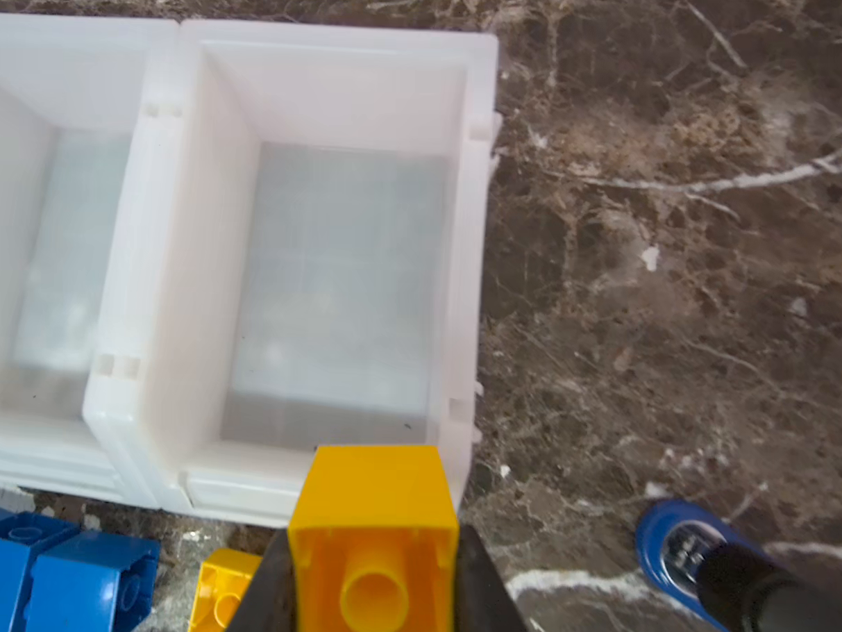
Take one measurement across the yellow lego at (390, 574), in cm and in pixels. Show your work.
Physical size ≈ 2.7 cm
Edge pixels: (294, 574), (454, 574)
Size in the image = 454 - 294 = 160 px
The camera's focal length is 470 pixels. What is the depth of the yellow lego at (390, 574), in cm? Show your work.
Distance = focal length · physical size / size in the image = 470 · 2.7 / 160 = 7.9 cm
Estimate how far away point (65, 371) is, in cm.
24.1
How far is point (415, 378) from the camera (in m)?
0.23
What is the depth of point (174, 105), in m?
0.17
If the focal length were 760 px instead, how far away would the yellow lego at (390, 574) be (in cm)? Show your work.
Distance = focal length · physical size / size in the image = 760 · 2.7 / 160 = 12.8 cm
